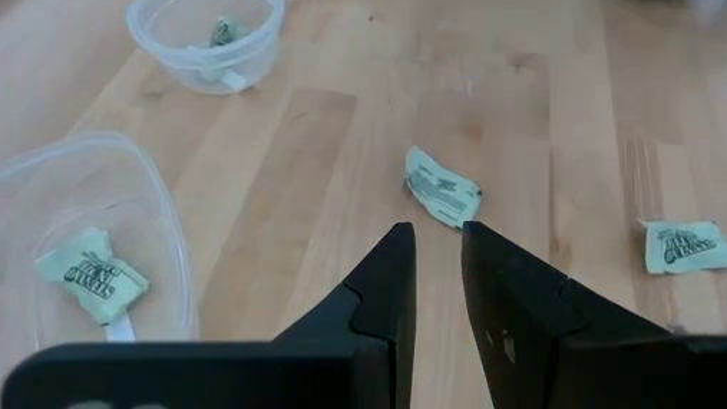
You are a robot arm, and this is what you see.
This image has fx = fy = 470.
Question: What distance is the pale green sachet located at (x=448, y=193) from the camera at, in inches? Just the number.
Answer: 11.4

Question: How long is the pale green sachet located at (x=448, y=193), measured along its longest visible side, in inches? Just the number.
Answer: 2.0

